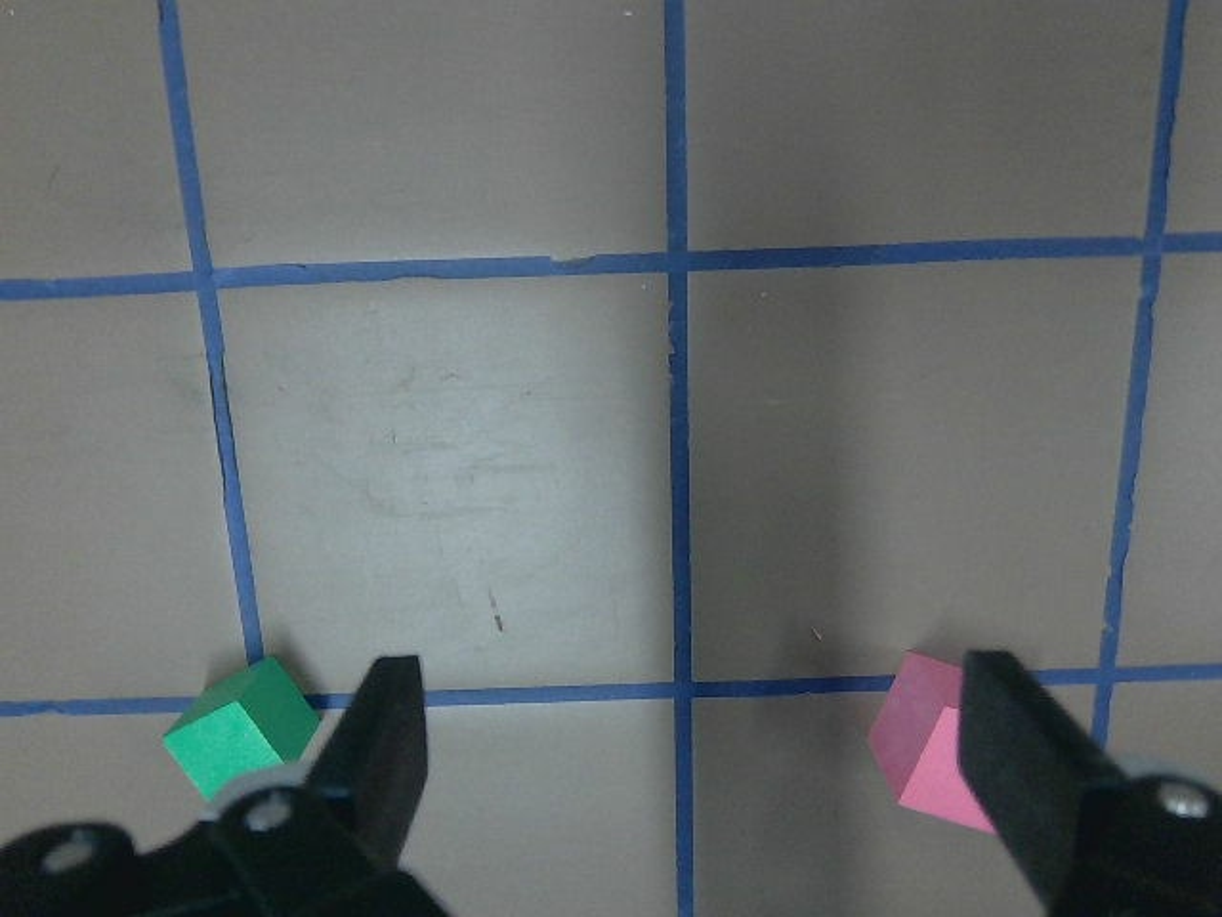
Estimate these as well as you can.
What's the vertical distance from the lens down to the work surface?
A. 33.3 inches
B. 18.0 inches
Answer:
B
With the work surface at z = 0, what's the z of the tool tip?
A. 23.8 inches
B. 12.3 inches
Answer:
B
